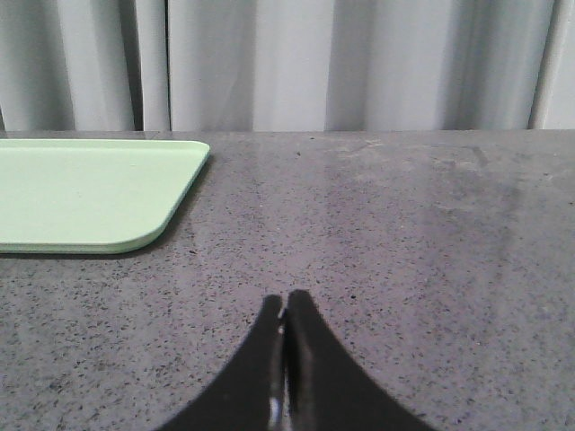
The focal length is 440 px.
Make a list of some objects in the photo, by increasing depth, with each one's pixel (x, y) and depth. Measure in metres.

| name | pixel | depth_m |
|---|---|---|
| light green cutting board | [62, 196] | 0.420 |
| white curtain | [79, 65] | 0.628 |

